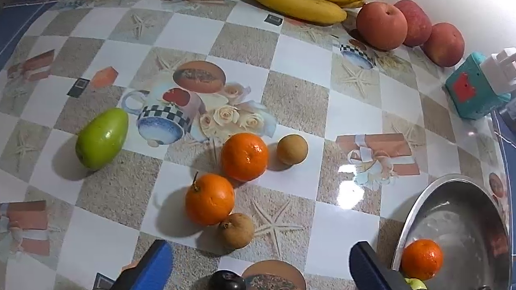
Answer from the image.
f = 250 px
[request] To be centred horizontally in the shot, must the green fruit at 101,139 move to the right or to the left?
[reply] right
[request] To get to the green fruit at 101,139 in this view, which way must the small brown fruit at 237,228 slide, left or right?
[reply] left
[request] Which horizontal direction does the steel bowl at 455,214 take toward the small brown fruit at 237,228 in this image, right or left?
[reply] left
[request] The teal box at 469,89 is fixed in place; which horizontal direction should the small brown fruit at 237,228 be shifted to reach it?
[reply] right
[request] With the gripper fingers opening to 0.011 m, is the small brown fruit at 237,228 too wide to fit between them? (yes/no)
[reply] yes
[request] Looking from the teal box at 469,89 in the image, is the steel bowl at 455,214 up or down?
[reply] down
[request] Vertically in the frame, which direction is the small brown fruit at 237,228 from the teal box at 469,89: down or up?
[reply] down
